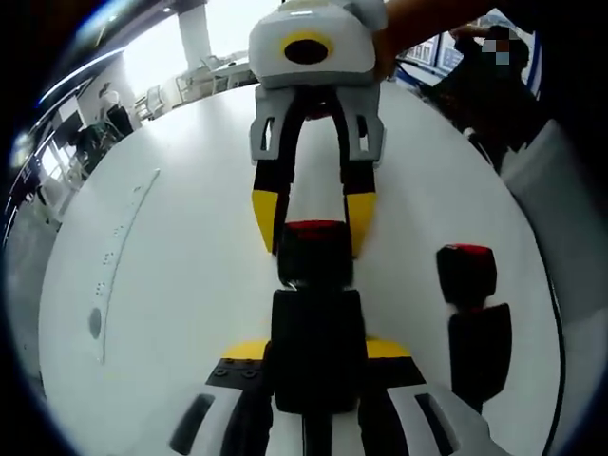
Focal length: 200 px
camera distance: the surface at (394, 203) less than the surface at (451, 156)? Yes
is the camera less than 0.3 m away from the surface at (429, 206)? Yes
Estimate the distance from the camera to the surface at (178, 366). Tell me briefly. Approximately 0.110 m.
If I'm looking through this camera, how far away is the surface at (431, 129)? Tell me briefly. Somewhere near 0.275 m.
